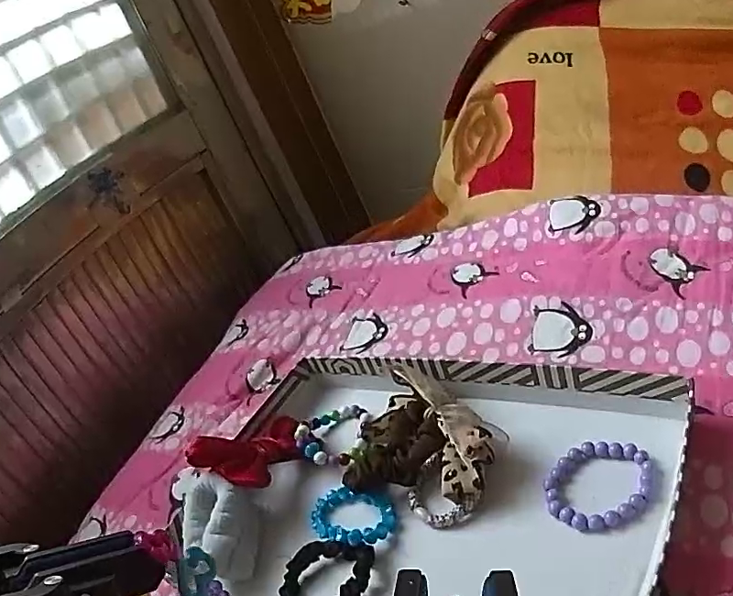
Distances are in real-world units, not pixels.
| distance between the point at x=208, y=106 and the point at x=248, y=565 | 70.3 centimetres |
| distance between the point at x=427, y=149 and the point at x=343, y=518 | 67.9 centimetres |
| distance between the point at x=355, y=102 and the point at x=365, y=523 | 74.3 centimetres |
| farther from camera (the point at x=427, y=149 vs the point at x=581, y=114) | the point at x=427, y=149 |
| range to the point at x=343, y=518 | 36.6 centimetres |
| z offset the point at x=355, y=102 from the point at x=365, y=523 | 56.6 centimetres |
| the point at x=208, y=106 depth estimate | 83.1 centimetres |
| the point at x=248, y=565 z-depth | 34.8 centimetres |
